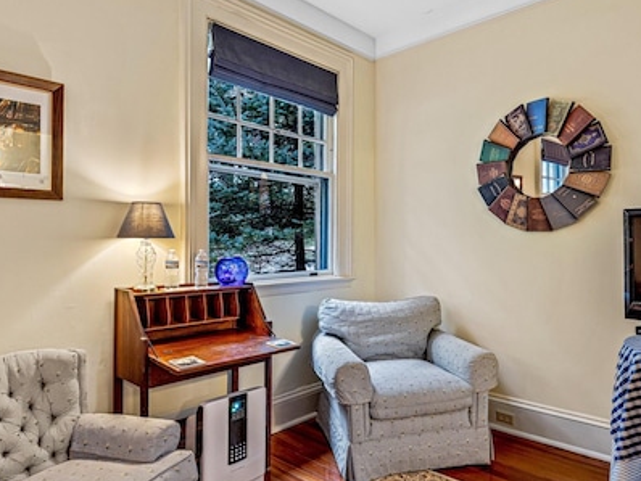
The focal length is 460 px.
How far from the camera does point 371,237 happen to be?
147 inches

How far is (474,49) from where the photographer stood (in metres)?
3.13

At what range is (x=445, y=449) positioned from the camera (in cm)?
242

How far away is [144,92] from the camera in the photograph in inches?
98.2

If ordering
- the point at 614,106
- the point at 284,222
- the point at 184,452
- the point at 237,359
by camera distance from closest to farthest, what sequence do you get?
the point at 184,452
the point at 237,359
the point at 614,106
the point at 284,222

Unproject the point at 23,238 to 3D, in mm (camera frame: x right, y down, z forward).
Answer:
(-1267, 0, 2090)

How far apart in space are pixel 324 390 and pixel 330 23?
8.29 ft

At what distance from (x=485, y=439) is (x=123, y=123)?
2.54m

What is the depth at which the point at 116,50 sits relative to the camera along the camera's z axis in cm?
240

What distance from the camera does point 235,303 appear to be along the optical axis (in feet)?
8.74

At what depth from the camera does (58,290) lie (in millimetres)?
2181

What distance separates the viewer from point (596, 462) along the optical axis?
8.10ft

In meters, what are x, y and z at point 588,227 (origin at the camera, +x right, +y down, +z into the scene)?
(1.55, -0.07, 2.58)

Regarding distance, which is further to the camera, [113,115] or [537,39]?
[537,39]

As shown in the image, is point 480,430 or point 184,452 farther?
point 480,430

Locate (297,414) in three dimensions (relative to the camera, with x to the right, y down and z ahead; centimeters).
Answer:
(-15, 121, 315)

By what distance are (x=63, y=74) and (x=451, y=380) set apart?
244 cm

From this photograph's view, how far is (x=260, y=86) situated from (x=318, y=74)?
53cm

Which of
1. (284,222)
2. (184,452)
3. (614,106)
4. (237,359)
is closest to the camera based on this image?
(184,452)

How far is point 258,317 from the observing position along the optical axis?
2.60 metres

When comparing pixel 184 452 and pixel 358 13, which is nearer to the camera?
pixel 184 452

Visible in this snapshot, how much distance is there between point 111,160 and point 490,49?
240 centimetres

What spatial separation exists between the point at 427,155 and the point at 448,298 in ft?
3.46
